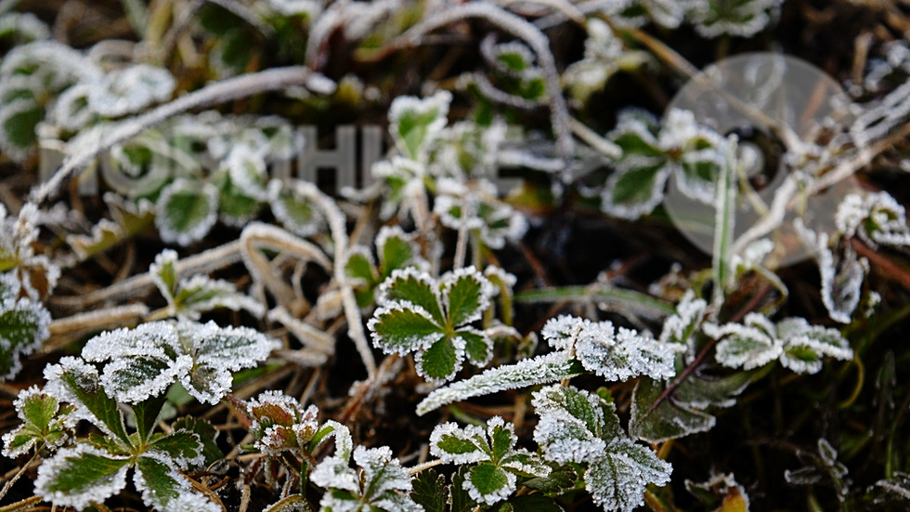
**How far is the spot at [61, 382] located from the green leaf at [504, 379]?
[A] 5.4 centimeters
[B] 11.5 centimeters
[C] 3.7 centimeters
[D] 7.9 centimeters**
D

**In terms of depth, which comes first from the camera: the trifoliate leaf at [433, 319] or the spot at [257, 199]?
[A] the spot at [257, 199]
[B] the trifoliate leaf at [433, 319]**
B

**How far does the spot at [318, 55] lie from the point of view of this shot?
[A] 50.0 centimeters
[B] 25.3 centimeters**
B

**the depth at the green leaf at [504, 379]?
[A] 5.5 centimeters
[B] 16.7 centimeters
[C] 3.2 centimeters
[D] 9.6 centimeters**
B

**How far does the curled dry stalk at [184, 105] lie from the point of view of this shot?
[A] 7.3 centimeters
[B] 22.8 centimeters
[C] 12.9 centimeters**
B

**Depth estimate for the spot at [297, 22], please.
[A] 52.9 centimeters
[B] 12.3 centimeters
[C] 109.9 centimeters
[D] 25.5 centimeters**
D

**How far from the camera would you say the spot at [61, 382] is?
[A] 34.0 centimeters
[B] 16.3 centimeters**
B

